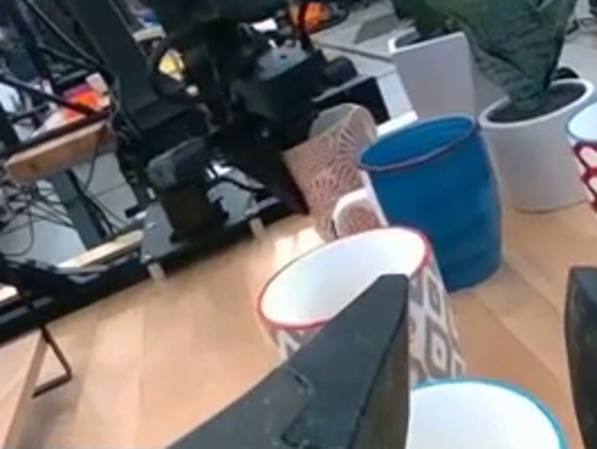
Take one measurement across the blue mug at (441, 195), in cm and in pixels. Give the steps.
Actual size ≈ 10.4 cm
Opposite edges: (362, 156), (499, 224)
Apparent size = √((499 − 362)² + (224 − 156)²) = 153 px
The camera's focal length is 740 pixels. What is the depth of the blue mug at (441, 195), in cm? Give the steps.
Depth = focal length × actual size / apparent size = 740 × 10.4 / 153 = 50.3 cm
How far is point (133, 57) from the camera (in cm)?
68.3
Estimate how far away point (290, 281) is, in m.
0.346
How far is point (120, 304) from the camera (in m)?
0.689
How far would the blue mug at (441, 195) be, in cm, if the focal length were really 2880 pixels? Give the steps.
Depth = focal length × actual size / apparent size = 2880 × 10.4 / 153 = 195.8 cm
